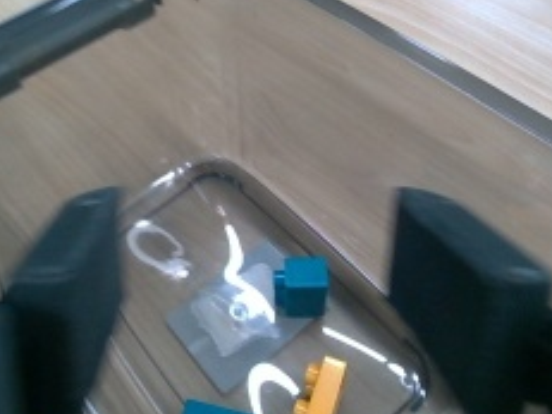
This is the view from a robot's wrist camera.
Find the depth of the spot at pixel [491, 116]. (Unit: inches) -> 6.7 inches
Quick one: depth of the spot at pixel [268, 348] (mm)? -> 255 millimetres
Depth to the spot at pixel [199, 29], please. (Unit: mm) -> 258 millimetres
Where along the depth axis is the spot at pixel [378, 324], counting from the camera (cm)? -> 26.2 centimetres
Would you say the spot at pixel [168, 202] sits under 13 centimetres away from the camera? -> no
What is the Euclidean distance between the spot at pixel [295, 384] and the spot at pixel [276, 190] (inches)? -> 4.4 inches
